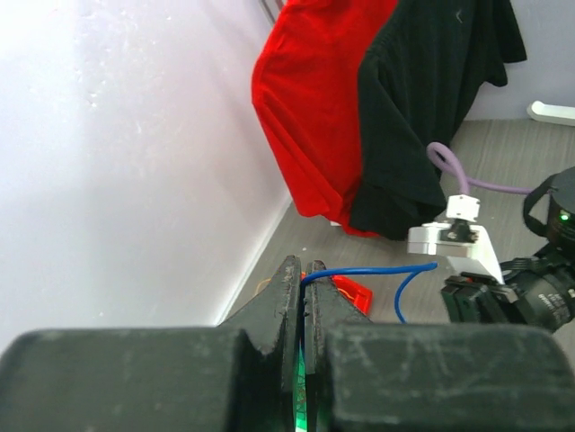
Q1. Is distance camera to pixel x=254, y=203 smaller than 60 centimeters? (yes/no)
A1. No

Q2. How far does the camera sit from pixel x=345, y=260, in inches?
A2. Estimated at 30.6 inches.

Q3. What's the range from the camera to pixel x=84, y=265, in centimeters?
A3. The depth is 63.2 centimeters.

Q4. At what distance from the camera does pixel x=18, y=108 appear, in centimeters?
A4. It's roughly 54.9 centimeters from the lens.

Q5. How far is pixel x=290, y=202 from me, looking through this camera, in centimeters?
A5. 96.5 centimeters.

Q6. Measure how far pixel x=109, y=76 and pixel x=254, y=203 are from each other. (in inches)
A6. ~15.6 inches

